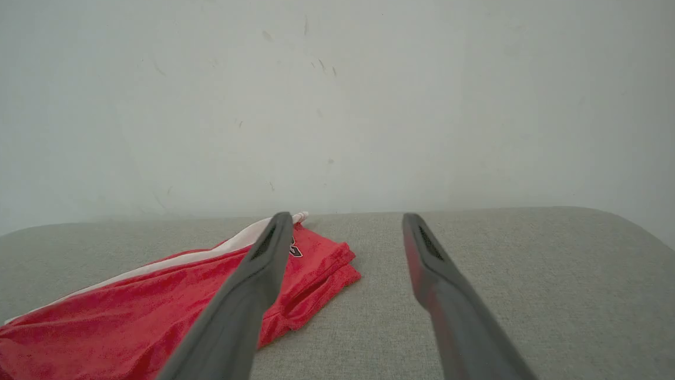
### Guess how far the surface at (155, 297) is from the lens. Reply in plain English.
From where the picture was taken, the surface at (155, 297) is about 27.6cm away.

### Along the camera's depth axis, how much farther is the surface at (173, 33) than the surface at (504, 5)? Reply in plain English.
The depth of the surface at (173, 33) minus the depth of the surface at (504, 5) comes out to 8.9cm.

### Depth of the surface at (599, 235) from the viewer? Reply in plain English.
The surface at (599, 235) has a depth from the camera of 32.9cm.

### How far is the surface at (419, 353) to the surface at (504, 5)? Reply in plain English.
A straight line from the surface at (419, 353) to the surface at (504, 5) would be 44.9cm long.

